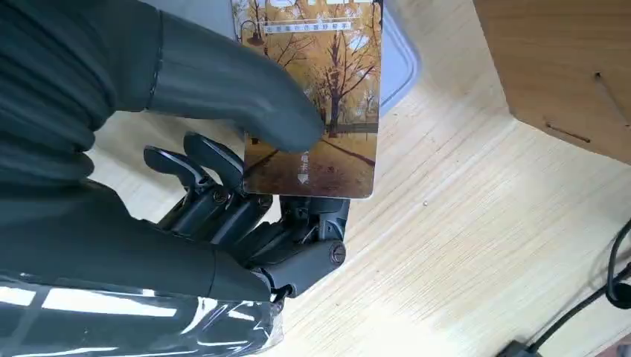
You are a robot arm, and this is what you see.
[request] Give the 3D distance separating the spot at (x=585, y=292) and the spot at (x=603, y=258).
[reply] 5.0 centimetres
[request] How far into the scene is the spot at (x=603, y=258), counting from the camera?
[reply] 32.0 centimetres
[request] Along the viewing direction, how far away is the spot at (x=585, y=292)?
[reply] 34.5 centimetres
